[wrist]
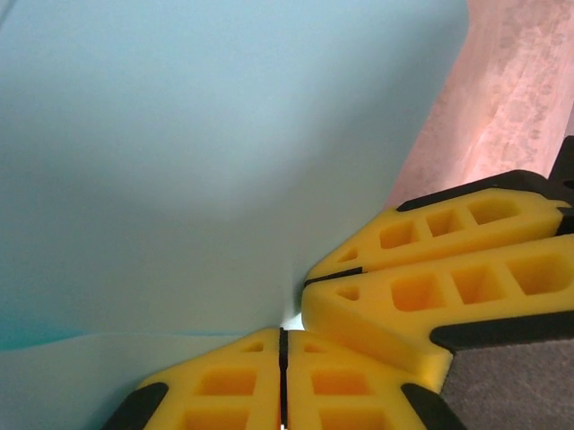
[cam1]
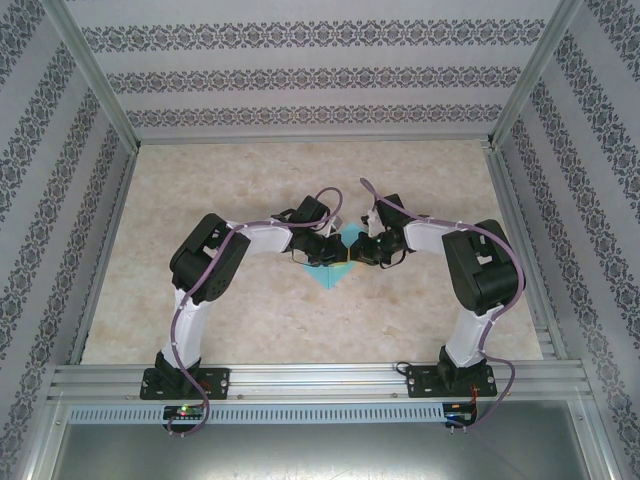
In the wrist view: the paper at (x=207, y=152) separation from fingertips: 6 centimeters
